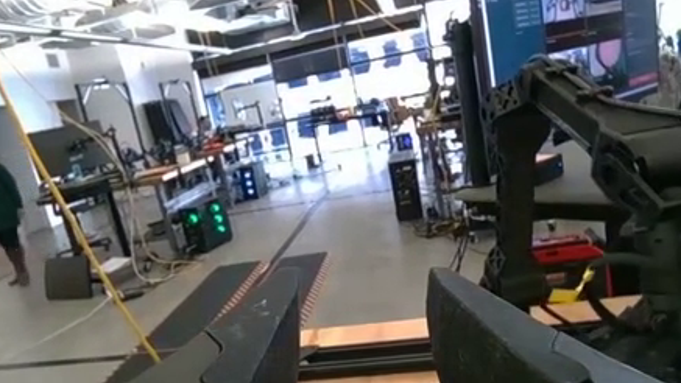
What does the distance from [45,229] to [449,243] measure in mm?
4861

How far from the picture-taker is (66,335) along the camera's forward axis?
138.57 inches

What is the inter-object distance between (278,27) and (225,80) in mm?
907

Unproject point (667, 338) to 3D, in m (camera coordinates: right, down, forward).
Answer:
(0.231, 0.104, 0.359)

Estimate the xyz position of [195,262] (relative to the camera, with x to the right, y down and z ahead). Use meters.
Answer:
(-1.380, 0.674, 4.710)

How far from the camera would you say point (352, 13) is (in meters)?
5.998

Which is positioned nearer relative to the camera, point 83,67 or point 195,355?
point 195,355

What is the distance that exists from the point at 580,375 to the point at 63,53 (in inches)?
269.38

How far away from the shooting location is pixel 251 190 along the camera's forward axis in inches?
245.55

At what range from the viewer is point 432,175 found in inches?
184.58

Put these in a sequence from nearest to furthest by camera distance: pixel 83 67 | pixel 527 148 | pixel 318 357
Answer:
pixel 527 148 → pixel 318 357 → pixel 83 67

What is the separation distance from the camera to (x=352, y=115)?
19.637 feet

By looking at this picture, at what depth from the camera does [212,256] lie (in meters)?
4.785

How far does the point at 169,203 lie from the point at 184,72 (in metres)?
2.021

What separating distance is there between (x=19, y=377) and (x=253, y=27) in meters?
4.576

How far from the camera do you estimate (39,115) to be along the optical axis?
5.732 metres

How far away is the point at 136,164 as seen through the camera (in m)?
5.167

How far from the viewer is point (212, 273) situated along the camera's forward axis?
4.305m

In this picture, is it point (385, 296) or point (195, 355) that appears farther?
point (385, 296)

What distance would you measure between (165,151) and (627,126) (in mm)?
5473

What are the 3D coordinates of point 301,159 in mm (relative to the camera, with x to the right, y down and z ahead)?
(-486, -386, 6184)

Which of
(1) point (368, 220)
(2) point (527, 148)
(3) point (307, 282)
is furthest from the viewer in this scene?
(1) point (368, 220)
